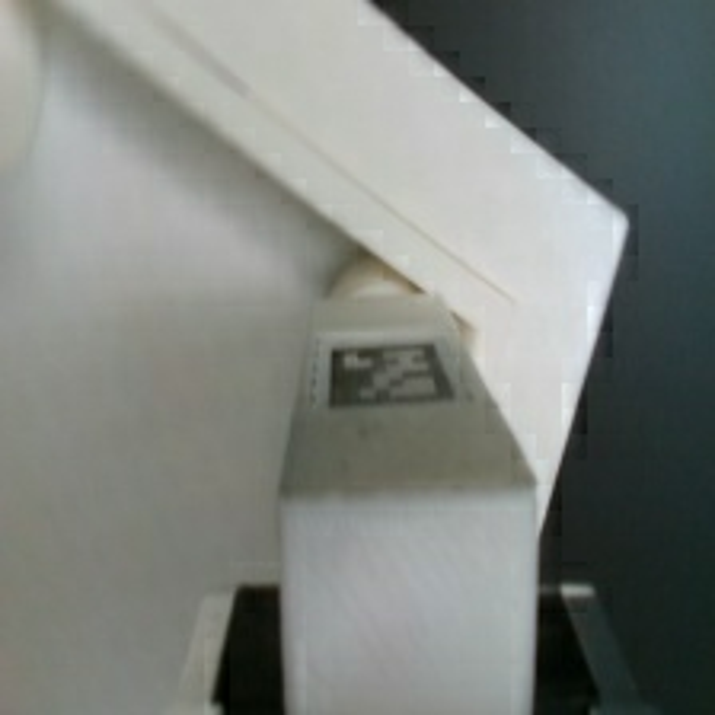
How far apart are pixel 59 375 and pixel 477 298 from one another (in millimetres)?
117

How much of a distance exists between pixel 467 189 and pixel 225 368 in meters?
0.074

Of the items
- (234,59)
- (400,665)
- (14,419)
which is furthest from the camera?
(14,419)

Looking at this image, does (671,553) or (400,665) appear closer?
(400,665)

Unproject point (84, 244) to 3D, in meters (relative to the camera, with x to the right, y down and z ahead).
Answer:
(-0.077, -0.017, 0.139)

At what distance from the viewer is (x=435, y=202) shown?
0.372ft

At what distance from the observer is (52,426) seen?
0.146 m

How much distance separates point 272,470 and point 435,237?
0.213ft

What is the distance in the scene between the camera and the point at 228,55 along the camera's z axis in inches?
4.27

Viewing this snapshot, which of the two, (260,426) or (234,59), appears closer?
(234,59)

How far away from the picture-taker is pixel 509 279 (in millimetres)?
116

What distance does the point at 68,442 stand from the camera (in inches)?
5.78

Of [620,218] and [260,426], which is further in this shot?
[260,426]

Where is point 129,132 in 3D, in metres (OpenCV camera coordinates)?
(-0.063, -0.033, 0.136)

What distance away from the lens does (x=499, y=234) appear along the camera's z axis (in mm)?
115

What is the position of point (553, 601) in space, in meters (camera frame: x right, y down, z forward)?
(0.030, 0.022, 0.080)

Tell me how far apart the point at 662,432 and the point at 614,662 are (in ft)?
0.324

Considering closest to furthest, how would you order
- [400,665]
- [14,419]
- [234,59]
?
[400,665] → [234,59] → [14,419]

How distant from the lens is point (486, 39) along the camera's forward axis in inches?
5.41

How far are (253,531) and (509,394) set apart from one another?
0.257ft

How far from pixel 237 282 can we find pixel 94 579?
6.8cm

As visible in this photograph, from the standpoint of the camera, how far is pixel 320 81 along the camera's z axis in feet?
0.359

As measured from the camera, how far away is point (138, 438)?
147mm
